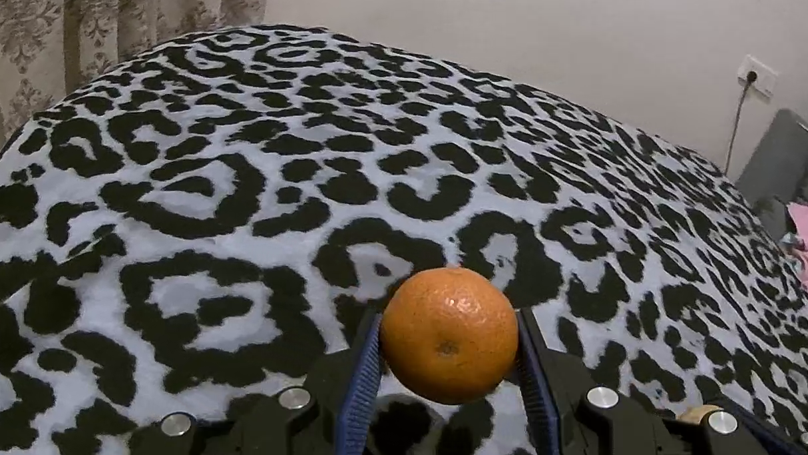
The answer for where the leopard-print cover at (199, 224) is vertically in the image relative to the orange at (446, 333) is up.
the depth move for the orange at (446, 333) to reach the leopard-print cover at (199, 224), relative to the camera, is farther
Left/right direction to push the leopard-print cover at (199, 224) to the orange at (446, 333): right.
